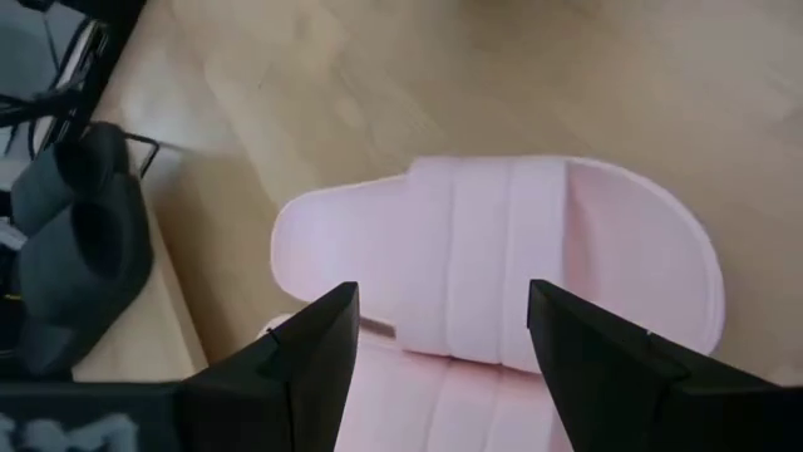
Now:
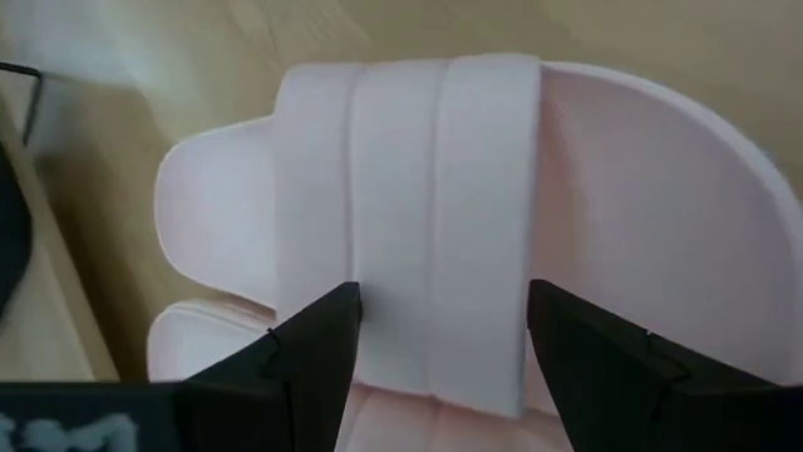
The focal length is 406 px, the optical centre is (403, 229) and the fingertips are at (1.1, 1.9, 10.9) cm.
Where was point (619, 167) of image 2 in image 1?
[620, 225]
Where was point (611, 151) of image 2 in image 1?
[615, 214]
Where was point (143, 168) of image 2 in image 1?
[245, 219]
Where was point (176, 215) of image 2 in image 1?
[290, 249]
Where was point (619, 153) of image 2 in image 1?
[619, 216]
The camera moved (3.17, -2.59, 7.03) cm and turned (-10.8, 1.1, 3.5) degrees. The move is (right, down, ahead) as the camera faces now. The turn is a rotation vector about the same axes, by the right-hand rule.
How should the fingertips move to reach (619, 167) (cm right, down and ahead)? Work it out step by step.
Match in image 1: (620, 225)
Lens distortion: small
Without the rotation = (620, 225) rotated by (10.8, -1.1, -3.5) degrees = (612, 135)
Parallax in y = 135 - 167 = -32 px
Pixels from centre = 135 - 229 = -94 px
Depth = (focal length * move down - pixels from centre * move ahead) / parallax = (406 * (-2.59) - (-94) * 7.03) / (-32) = (-1051.54 - (-660.82)) / (-32) = -390.72 / (-32) = 12.2 cm
Right of the camera = (x - centre x) * depth / focal length = (619 - 403) * 12.2 / 406 = 6.5 cm
Down from the camera = (y - centre y) * depth / focal length = (167 - 229) * 12.2 / 406 = -1.9 cm
Offset = (right, down, depth) - fingertips = (6.5, -1.9, 12.2) - (1.1, 1.9, 10.9) = (5.4, -3.8, 1.3) cm
Would the fingertips close on that exact spot? no
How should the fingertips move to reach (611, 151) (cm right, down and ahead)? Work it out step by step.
Match in image 1: (615, 214)
Lens distortion: small
Without the rotation = (615, 214) rotated by (10.8, -1.1, -3.5) degrees = (607, 123)
Parallax in y = 123 - 151 = -28 px
Pixels from centre = 123 - 229 = -106 px
Depth = (focal length * move down - pixels from centre * move ahead) / parallax = (406 * (-2.59) - (-106) * 7.03) / (-28) = (-1051.54 - (-745.18)) / (-28) = -306.36 / (-28) = 10.9 cm
Right of the camera = (x - centre x) * depth / focal length = (611 - 403) * 10.9 / 406 = 5.6 cm
Down from the camera = (y - centre y) * depth / focal length = (151 - 229) * 10.9 / 406 = -2.1 cm
Offset = (right, down, depth) - fingertips = (5.6, -2.1, 10.9) - (1.1, 1.9, 10.9) = (4.5, -4.0, 0.0) cm
Would the fingertips close on that exact spot? no
